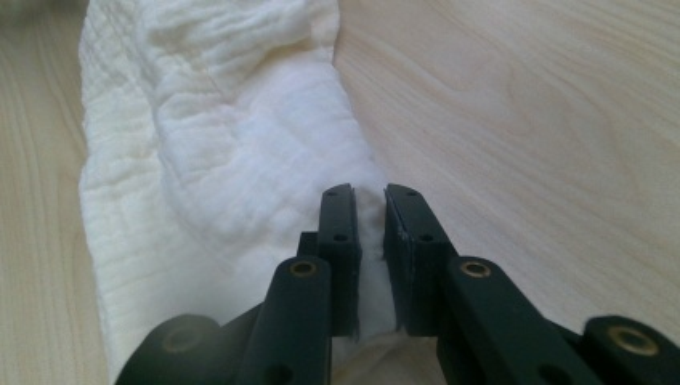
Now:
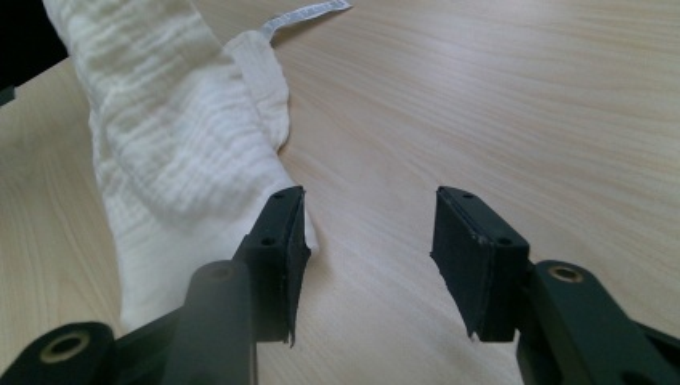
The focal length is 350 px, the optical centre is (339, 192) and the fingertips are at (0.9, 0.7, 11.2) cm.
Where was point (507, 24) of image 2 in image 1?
out of view
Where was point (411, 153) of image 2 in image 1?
[546, 57]
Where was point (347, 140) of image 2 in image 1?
[446, 30]
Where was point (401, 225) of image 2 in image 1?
[533, 158]
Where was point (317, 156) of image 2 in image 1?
[401, 47]
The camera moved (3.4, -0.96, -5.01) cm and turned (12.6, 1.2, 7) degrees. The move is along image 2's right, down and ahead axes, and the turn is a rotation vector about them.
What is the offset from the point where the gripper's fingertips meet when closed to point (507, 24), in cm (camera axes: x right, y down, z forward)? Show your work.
Match in image 1: out of view, so can't triangulate
Depth by eye ≈ 25.1 cm
Right of the camera ≈ 12.2 cm
Down from the camera ≈ -12.1 cm
Offset = (right, down, depth) - fingertips = (12.2, -12.1, 25.1) - (0.9, 0.7, 11.2) = (11.3, -12.8, 13.9) cm
Would the fingertips close on that exact spot? no
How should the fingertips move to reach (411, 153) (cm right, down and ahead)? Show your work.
Match in image 1: (546, 57)
Lens distortion: small
With the camera's turn undone = (546, 57) rotated by (-12.6, -1.2, -7) degrees = (512, 119)
Disparity in x = 512 - 411 = 101 px
Pixels from centre = 512 - 339 = 173 px
Depth = (focal length · move right - pixels from centre · move ahead) / disparity = (350 · 3.4 - 173 · (-5.01)) / 101 = (1190 - (-866.73)) / 101 = 2056.73 / 101 = 20.4 cm
Right of the camera = (x - centre x) · depth / focal length = (411 - 339) · 20.4 / 350 = 4.2 cm
Down from the camera = (y - centre y) · depth / focal length = (153 - 192) · 20.4 / 350 = -2.3 cm
Offset = (right, down, depth) - fingertips = (4.2, -2.3, 20.4) - (0.9, 0.7, 11.2) = (3.3, -3.0, 9.2) cm
Would the fingertips close on that exact spot? no
